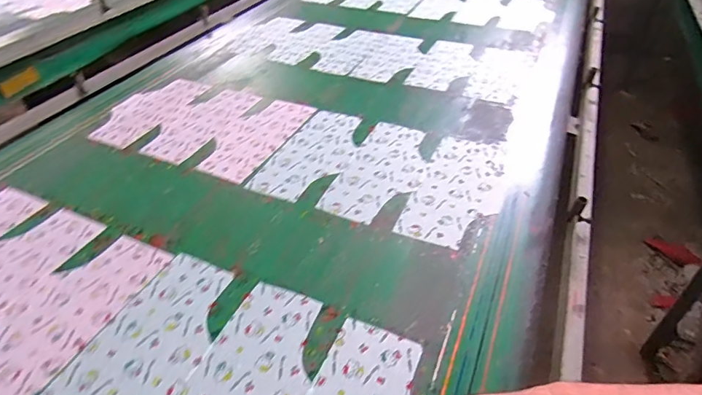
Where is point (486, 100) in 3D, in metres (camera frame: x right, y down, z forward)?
(0.363, -0.260, 1.132)

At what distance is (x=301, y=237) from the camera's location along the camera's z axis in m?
0.780

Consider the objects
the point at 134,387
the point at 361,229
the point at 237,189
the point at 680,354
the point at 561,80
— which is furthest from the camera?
the point at 680,354

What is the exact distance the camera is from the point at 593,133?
3.273 feet

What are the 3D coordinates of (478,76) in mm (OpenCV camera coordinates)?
(379, -356, 1250)

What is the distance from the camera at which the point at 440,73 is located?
1272 millimetres

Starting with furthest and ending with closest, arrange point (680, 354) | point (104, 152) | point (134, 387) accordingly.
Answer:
point (680, 354) > point (104, 152) > point (134, 387)

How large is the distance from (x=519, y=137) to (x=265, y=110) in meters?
0.648

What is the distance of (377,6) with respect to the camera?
5.866ft

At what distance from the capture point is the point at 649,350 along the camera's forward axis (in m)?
1.569

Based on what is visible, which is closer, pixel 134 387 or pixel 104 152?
pixel 134 387

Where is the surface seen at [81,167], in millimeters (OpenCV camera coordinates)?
(-602, -66, 980)

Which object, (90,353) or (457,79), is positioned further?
(457,79)

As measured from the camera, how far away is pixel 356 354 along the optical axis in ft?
1.963

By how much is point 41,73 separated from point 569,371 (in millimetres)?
2173

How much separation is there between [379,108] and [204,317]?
718 mm

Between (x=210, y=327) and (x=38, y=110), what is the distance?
95.9 cm

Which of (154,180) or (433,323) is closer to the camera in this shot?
(433,323)

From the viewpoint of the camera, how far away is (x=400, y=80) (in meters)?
1.252

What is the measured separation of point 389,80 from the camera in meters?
1.256

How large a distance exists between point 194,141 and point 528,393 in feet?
2.999

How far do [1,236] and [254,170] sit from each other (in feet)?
1.572

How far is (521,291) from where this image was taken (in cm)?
67.5
